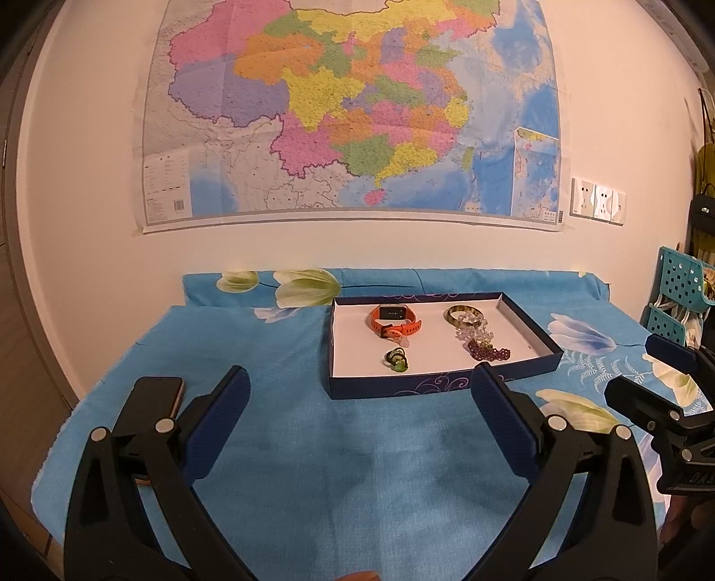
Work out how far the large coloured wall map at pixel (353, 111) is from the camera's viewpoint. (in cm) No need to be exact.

40 cm

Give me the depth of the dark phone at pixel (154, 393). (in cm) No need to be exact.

23 cm

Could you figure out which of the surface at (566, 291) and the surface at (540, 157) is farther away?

The surface at (566, 291)

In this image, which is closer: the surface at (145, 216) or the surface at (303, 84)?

The surface at (303, 84)

